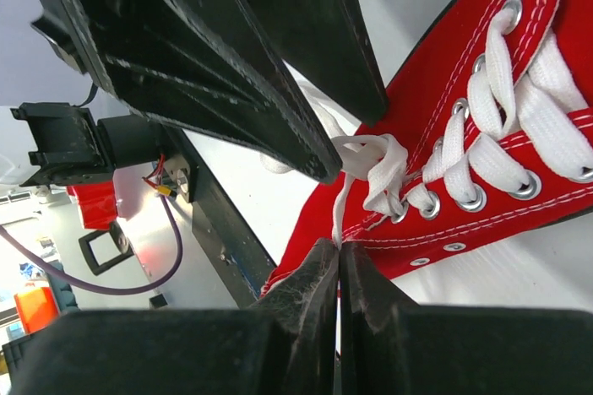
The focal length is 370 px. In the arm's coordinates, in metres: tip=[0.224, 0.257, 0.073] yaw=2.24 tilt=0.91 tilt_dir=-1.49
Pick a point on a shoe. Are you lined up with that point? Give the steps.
Shoe: at (541, 122)
Spot straight below the gripper: (340, 245)
Error right in the picture ≈ 0.060 m
Error up in the picture ≈ 0.058 m
Picture right, in the arm's axes = (cos(yaw), sin(yaw)) = (cos(2.24), sin(2.24)) = (-0.620, 0.784)
Picture up, in the arm's axes = (-sin(yaw), cos(yaw)) = (-0.784, -0.620)
Move = error right * picture right + error up * picture up = 0.060 * (-0.620, 0.784) + 0.058 * (-0.784, -0.620) = (-0.083, 0.011) m
Target = tip + move = (0.224, 0.257) + (-0.083, 0.011) = (0.141, 0.268) m
Length of the move = sqrt((-0.083)^2 + 0.011^2) = 0.084 m
Lined up (within 0.02 m)? 0.084 >= 0.02, so no
